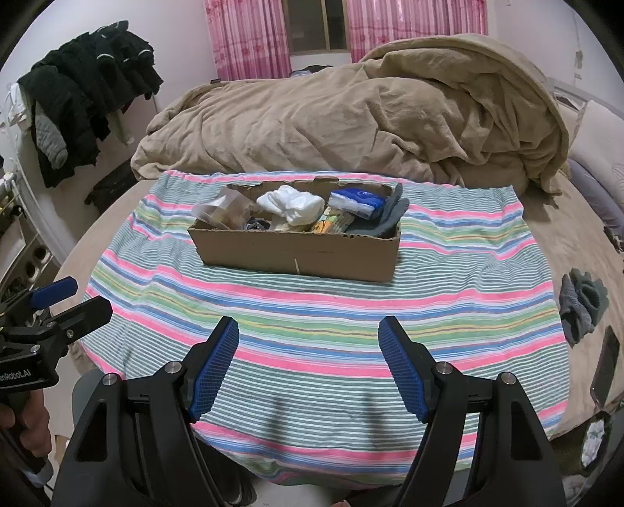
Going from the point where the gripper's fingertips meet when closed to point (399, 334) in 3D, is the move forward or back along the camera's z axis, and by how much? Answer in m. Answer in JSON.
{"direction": "back", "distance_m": 0.034}

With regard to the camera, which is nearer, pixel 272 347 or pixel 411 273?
pixel 272 347

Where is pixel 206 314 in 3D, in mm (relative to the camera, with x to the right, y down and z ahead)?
(-122, 70, 264)

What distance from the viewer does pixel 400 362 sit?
0.084 meters

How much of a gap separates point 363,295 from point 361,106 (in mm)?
351

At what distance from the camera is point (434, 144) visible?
0.377 metres

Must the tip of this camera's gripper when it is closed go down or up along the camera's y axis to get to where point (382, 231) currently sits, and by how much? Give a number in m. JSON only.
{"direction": "up", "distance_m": 0.063}

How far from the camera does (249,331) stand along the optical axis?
24.4 centimetres

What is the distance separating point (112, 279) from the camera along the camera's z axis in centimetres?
31.9

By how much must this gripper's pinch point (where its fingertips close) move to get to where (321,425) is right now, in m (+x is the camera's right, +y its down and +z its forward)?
(0.011, 0.118, 0.050)

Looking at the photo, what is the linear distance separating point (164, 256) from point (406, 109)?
495 mm

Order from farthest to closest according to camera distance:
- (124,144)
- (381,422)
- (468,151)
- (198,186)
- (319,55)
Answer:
(319,55) > (124,144) > (198,186) > (468,151) > (381,422)

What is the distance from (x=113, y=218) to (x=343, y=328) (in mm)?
675

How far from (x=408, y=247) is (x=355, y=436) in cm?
24.3

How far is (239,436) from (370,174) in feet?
1.475

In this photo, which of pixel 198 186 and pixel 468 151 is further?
pixel 198 186

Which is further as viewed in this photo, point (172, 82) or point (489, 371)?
point (172, 82)

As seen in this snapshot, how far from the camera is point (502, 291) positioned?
0.803ft

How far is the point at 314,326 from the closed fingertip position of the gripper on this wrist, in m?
0.123

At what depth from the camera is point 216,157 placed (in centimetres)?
52.9

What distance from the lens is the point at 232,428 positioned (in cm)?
17.7

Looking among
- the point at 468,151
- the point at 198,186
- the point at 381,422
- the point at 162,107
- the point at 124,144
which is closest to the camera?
the point at 381,422

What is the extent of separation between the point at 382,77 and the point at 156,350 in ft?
2.229

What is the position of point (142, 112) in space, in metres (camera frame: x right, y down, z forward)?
(-1.286, -1.117, 1.287)

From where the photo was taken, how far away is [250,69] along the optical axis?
2069 mm

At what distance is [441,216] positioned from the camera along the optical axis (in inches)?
13.99

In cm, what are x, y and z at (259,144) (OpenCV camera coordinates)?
(-10.8, -24.8, 48.5)
